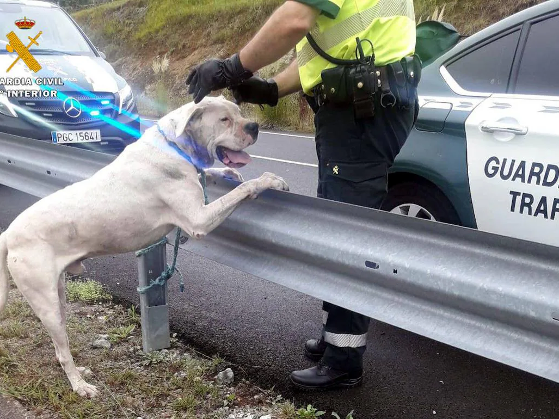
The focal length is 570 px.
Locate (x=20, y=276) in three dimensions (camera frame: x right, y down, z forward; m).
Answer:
(-1.15, 0.30, 2.57)

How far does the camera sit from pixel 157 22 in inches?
1148

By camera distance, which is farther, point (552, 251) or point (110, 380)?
point (110, 380)

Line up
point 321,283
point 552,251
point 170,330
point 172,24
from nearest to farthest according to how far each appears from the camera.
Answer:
point 552,251
point 321,283
point 170,330
point 172,24

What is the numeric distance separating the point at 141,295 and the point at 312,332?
42.3 inches

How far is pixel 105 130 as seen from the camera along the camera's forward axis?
22.1 feet

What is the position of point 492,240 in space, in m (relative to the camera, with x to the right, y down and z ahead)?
(0.66, 0.09, 1.75)

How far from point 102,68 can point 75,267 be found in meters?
4.98

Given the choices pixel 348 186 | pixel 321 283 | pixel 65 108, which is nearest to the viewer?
pixel 321 283

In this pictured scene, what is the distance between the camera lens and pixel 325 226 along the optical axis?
2.25 m

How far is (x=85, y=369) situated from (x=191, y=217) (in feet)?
3.14

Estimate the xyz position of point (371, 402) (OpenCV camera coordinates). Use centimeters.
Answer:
(44, 92, 272)

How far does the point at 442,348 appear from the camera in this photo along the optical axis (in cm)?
329

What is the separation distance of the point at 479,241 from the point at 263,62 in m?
1.27

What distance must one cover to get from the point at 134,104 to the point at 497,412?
18.7 ft

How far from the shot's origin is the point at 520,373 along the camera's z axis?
9.82 ft

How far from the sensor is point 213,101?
2.90 metres

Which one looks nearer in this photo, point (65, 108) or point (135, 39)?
point (65, 108)

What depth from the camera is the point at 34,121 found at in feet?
20.8

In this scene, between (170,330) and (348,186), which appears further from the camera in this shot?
(170,330)

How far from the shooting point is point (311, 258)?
90.5 inches

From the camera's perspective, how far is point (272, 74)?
58.6 ft

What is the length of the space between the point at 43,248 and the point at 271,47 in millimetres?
1342
